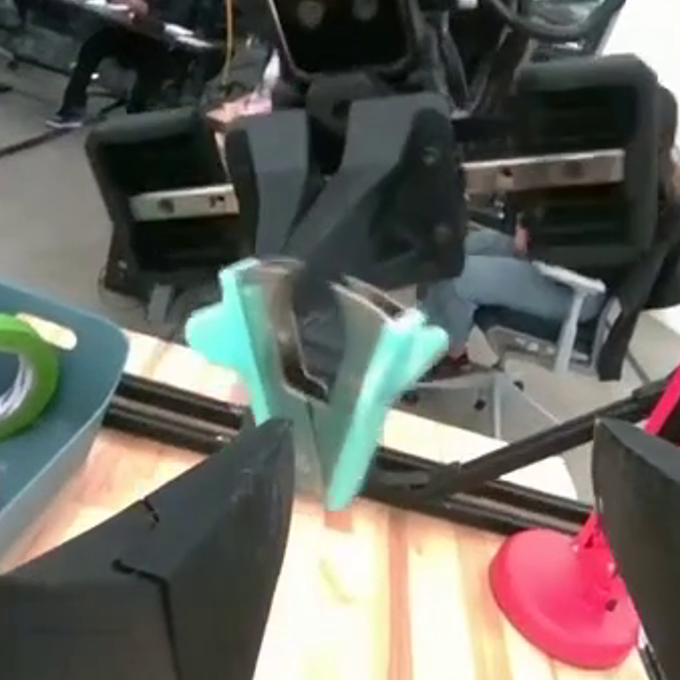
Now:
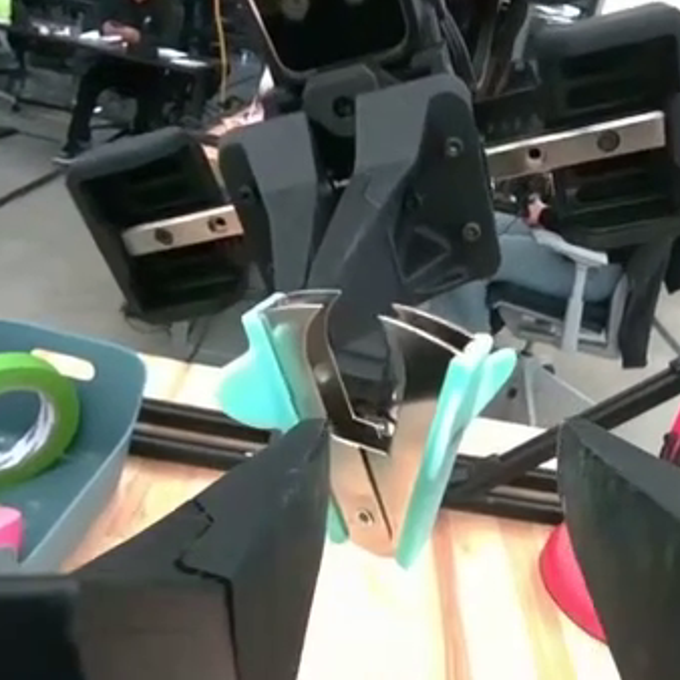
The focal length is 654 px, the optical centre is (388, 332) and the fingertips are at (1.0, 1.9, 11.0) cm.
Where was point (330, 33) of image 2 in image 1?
[339, 42]
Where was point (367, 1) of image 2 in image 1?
[375, 18]
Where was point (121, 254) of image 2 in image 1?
[126, 218]
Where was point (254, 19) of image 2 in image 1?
[272, 19]
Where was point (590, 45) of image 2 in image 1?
[562, 84]
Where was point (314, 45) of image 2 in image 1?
[324, 51]
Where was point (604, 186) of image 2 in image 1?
[568, 210]
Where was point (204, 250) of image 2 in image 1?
[201, 223]
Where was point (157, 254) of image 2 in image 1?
[158, 222]
